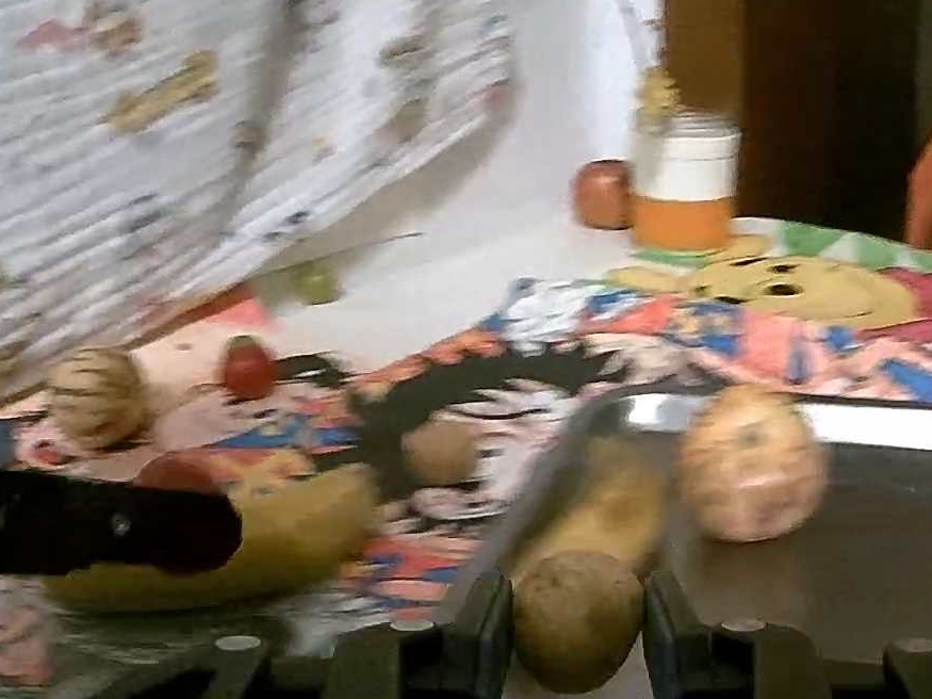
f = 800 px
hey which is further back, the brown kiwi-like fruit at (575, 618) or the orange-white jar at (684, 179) the orange-white jar
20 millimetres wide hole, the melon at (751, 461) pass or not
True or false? false
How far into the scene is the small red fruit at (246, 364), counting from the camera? roughly 386 millimetres
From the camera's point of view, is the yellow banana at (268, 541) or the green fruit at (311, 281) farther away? the green fruit
